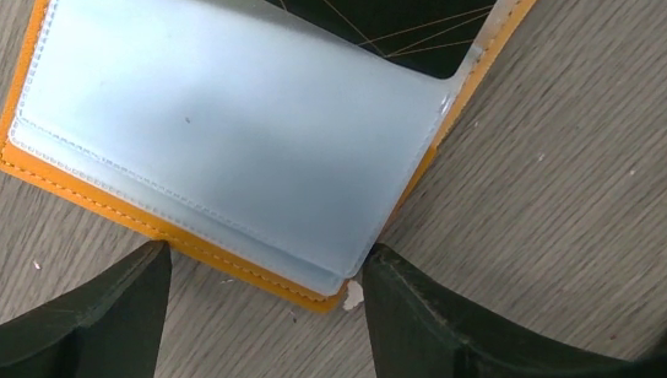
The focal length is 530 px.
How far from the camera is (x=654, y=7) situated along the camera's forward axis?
4.97 inches

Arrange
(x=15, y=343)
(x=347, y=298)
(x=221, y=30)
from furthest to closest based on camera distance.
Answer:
1. (x=347, y=298)
2. (x=221, y=30)
3. (x=15, y=343)

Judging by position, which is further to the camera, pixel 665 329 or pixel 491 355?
pixel 665 329

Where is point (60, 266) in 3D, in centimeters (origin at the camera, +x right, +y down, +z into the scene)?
(-8.3, 2.4, 15.2)

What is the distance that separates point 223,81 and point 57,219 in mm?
70

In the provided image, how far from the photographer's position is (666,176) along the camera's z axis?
143 mm

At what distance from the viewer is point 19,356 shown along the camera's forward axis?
0.064 m

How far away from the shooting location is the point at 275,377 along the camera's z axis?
0.170 m

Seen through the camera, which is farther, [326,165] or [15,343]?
[326,165]

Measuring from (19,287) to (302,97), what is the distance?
4.36 inches

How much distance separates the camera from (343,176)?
0.127 meters

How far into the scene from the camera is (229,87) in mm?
118

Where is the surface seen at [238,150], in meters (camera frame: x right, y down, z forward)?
(-0.023, -0.009, 0.125)

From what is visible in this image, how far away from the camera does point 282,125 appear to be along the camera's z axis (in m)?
0.122

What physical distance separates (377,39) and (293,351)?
0.101 m

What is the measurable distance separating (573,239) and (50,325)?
0.130 metres

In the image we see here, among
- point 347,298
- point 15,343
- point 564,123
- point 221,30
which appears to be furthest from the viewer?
point 347,298

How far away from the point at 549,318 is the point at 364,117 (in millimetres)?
87

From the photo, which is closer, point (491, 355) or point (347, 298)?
point (491, 355)

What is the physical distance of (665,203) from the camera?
0.146 m

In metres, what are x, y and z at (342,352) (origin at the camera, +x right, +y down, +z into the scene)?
(0.002, 0.051, 0.166)

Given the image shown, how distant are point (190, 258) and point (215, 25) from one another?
0.229ft

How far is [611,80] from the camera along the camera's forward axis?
5.22 inches
